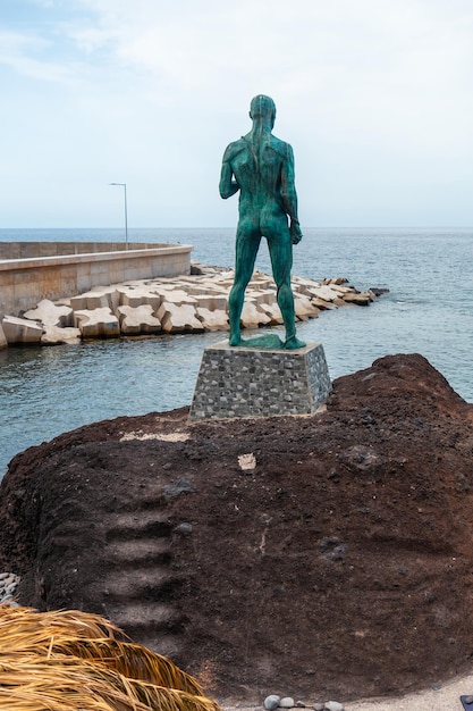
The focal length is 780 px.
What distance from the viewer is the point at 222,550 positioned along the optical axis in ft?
20.8

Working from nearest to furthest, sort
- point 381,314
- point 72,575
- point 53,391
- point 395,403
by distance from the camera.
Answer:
point 72,575
point 395,403
point 53,391
point 381,314

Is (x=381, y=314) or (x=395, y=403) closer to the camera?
(x=395, y=403)

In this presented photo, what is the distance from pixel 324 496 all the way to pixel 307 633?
49.4 inches

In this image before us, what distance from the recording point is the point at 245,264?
9352 mm

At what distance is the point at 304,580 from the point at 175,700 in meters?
3.72

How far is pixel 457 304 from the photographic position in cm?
3634

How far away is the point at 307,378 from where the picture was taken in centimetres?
888

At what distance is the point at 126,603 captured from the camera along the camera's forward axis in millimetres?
6059

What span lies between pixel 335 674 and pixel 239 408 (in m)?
3.95

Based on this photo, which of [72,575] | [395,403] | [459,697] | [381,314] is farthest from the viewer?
[381,314]

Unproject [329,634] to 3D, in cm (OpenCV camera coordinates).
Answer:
(69, 206, 578)

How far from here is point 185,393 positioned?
15781 millimetres

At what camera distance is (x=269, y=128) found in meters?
8.82

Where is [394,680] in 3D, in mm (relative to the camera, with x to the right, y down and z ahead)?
(1109, 2286, 5492)

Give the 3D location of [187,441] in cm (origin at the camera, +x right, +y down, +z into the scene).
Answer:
(-49, 87, 792)

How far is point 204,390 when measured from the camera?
9156 mm

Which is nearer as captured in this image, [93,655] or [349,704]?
[93,655]

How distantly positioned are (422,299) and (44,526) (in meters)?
34.7

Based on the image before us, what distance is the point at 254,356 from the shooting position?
9.10 meters

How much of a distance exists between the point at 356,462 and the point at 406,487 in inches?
18.9

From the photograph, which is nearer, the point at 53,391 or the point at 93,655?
the point at 93,655

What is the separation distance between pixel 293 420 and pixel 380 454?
165 centimetres
